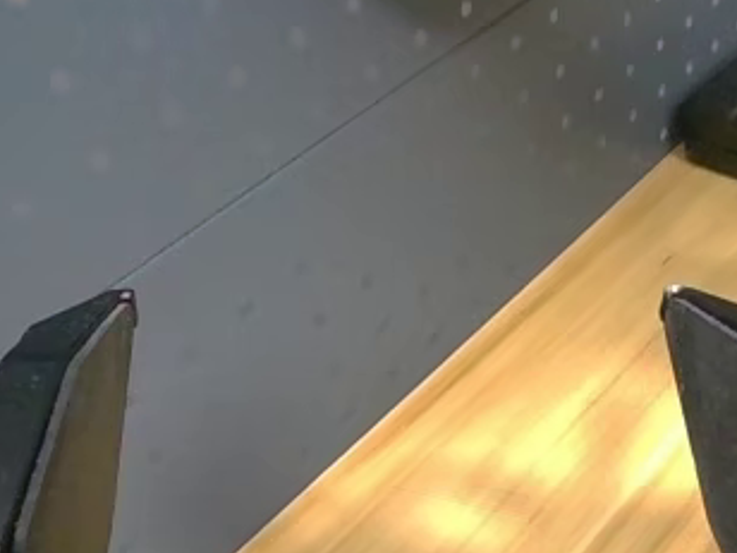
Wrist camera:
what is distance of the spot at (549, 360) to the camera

~408 millimeters

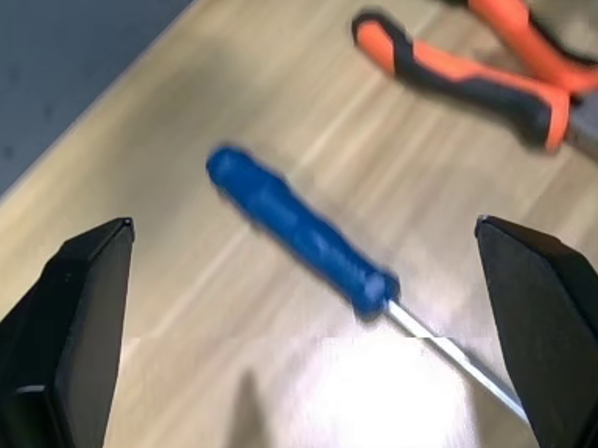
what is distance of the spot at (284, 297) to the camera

~233 millimeters

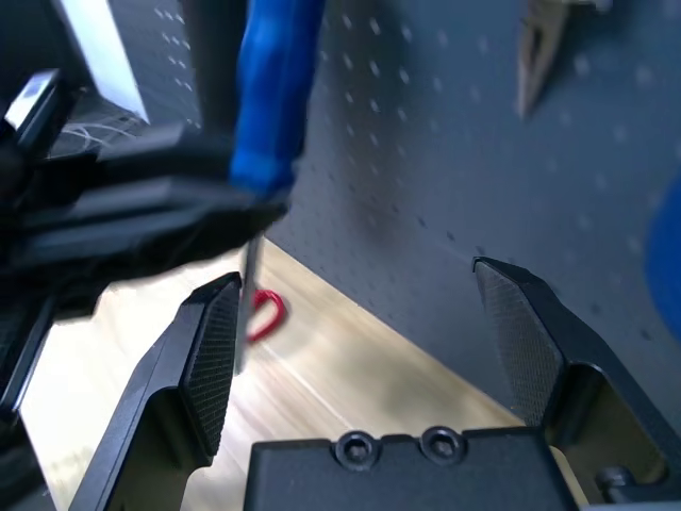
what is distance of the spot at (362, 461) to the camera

~61 millimeters

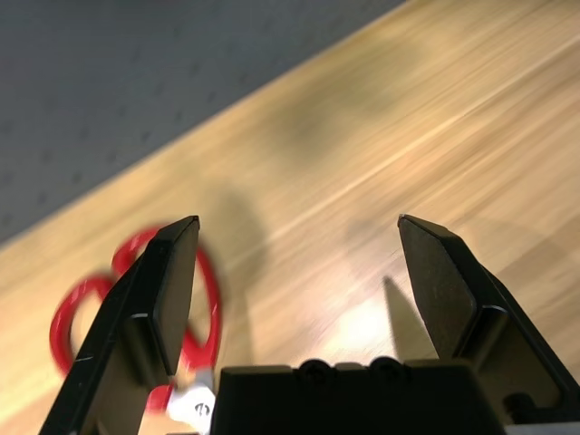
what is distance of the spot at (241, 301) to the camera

~192 millimeters

